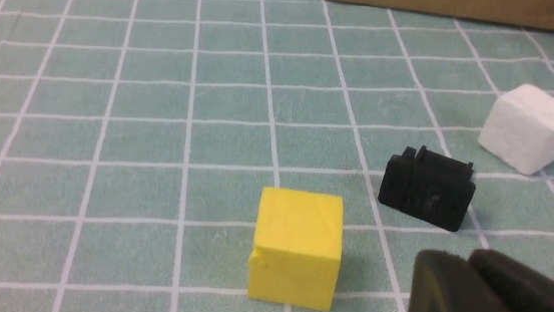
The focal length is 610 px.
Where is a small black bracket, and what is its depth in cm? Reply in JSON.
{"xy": [428, 186], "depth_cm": 28.9}
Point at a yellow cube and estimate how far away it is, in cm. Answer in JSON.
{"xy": [295, 261], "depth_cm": 24.0}
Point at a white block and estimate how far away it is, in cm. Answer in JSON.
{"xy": [517, 133], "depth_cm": 32.1}
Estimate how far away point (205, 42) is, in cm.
42.5
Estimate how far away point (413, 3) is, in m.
0.458
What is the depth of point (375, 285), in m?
0.269
